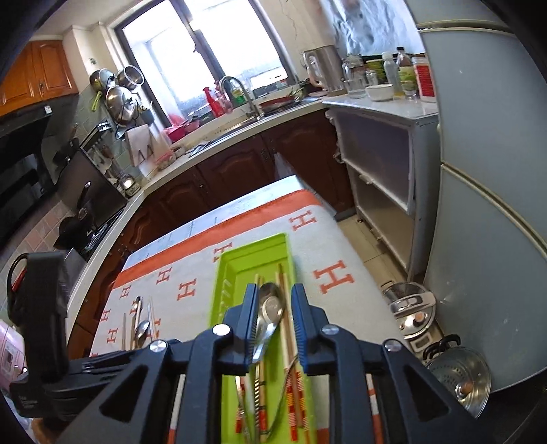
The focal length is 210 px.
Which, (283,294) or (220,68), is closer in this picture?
(283,294)

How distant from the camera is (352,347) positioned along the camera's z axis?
6.6cm

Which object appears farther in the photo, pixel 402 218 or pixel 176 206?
pixel 176 206

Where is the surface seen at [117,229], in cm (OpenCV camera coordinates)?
(-66.6, -2.6, 70.9)

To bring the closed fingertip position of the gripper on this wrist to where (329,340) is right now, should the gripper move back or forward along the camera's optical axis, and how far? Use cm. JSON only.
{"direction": "back", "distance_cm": 5.7}

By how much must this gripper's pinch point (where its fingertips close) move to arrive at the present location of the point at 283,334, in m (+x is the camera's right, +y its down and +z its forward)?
(0.010, 0.084, 0.106)

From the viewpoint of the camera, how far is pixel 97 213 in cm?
81.5

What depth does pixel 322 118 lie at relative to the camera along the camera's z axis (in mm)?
912

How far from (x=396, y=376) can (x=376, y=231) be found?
41.28 inches

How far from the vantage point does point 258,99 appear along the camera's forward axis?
4.131ft

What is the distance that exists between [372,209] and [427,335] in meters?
0.646

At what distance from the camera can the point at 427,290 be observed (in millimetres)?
628

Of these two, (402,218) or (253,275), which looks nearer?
(253,275)

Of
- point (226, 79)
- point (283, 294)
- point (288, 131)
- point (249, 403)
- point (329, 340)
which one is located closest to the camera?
point (329, 340)

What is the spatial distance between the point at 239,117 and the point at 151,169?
710mm

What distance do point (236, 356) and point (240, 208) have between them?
49.0cm

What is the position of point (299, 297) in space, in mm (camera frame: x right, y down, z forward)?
(13, 33, 105)

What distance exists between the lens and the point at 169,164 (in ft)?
3.987

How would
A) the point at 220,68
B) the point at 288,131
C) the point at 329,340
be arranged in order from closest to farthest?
1. the point at 329,340
2. the point at 288,131
3. the point at 220,68

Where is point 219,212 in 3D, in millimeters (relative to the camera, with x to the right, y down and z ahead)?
(-153, -64, 574)

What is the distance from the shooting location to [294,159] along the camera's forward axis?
3.370 feet

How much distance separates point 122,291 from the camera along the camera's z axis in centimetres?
47.8

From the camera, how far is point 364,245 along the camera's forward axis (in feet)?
3.474

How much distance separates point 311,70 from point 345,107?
1.381 feet

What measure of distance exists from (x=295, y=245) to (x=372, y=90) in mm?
617

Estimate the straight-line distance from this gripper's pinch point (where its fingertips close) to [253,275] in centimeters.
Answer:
20.9

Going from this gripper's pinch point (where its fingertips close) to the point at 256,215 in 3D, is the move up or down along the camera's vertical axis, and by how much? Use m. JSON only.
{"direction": "up", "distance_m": 0.082}
